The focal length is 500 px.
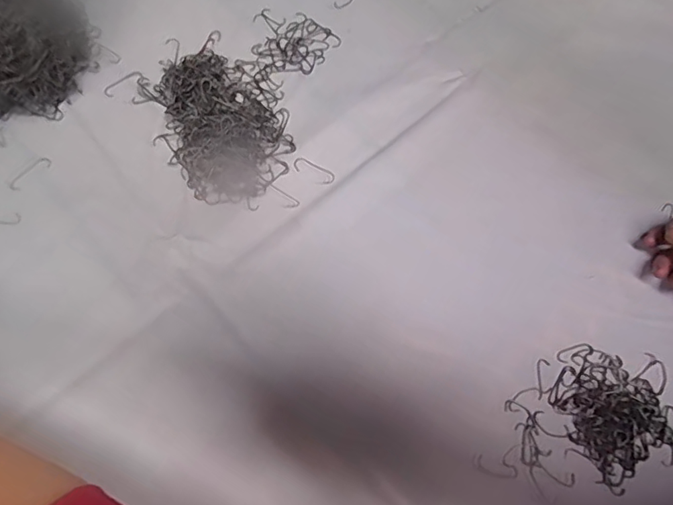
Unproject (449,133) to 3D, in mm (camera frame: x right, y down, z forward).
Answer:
(122, -128, 542)

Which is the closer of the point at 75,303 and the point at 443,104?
the point at 75,303

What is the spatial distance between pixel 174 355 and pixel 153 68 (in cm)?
32.6

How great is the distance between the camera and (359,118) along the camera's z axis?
0.56 meters

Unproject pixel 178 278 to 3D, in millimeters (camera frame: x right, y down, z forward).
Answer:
(-152, 25, 484)

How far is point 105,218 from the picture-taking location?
50.7cm

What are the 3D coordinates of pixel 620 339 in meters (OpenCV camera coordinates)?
(0.267, 0.082, 0.471)

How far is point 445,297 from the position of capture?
1.590ft

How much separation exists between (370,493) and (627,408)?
0.23m

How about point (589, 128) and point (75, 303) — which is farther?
point (589, 128)

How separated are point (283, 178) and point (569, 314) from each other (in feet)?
1.03

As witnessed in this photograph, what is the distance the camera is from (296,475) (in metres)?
0.42

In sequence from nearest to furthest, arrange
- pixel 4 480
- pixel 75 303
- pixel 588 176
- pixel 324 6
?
pixel 4 480 → pixel 75 303 → pixel 588 176 → pixel 324 6

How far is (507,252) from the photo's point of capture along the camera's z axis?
1.635 feet

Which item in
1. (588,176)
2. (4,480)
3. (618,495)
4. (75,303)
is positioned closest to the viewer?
(4,480)

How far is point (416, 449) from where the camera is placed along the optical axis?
437 mm

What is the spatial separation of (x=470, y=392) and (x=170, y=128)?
1.328 feet

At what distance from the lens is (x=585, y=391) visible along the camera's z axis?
44.9 cm

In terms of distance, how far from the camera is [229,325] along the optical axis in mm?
470

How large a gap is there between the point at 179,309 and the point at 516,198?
0.35 meters

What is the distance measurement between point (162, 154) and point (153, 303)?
0.535 ft

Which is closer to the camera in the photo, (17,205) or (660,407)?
(660,407)

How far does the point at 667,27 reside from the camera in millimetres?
608
